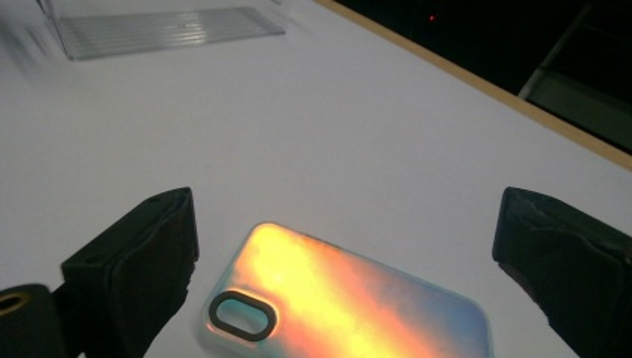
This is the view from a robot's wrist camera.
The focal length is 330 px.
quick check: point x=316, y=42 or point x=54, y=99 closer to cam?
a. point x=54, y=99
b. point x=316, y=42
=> a.
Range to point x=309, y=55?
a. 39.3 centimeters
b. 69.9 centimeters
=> a.
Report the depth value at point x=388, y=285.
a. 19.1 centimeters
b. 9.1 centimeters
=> a.
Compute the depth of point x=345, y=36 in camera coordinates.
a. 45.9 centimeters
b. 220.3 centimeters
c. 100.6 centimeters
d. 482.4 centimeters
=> a.
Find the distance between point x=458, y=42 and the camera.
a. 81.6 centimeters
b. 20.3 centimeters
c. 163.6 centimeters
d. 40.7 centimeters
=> c.
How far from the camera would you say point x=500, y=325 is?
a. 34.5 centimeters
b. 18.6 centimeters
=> b.
